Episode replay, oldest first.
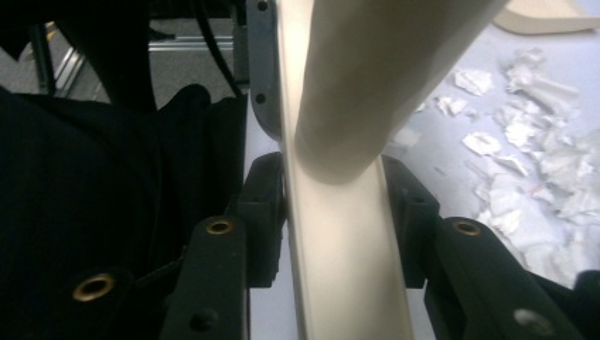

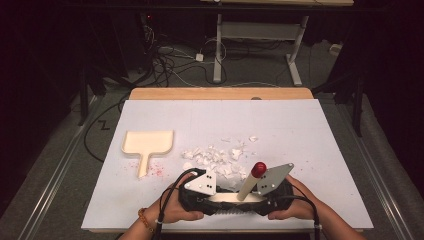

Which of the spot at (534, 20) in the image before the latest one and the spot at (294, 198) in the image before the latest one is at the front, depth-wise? spot at (294, 198) in the image before the latest one
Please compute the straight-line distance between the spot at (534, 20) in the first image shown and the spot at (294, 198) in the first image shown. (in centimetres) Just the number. 32.2
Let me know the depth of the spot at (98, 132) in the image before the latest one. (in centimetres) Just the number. 27.4
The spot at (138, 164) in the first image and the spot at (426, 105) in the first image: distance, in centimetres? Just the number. 24.3
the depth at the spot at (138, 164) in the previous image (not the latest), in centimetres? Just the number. 25.8
